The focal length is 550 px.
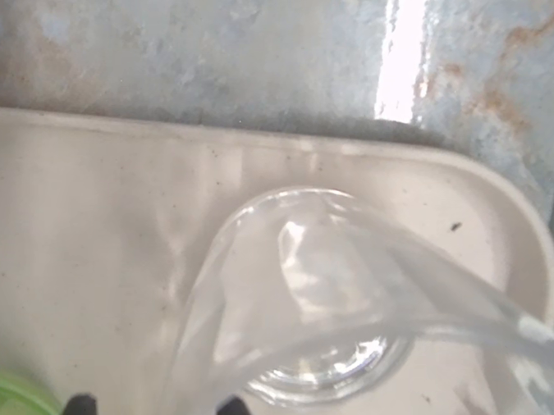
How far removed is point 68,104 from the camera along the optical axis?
133 millimetres

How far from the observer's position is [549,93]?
15.0 centimetres

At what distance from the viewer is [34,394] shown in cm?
15.2

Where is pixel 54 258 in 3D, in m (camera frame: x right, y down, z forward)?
(-0.060, 0.013, 0.145)

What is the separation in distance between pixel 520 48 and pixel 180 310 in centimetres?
10.6

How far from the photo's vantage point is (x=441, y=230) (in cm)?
15.5

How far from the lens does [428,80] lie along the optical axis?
145mm

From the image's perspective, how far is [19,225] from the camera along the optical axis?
0.140 metres

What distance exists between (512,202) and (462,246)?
0.016m

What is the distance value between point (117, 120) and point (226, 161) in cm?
2.9

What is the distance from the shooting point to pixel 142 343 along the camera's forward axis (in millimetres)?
155

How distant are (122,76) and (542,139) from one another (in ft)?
0.348

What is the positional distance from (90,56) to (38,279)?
0.194 feet

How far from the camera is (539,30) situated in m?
0.145

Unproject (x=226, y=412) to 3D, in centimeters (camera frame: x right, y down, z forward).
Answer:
(-0.9, 3.0, 9.5)

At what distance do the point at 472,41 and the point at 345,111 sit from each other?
0.034m

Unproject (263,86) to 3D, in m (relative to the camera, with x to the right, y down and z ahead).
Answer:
(-0.004, -0.029, 0.139)

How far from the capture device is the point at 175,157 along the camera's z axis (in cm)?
13.9
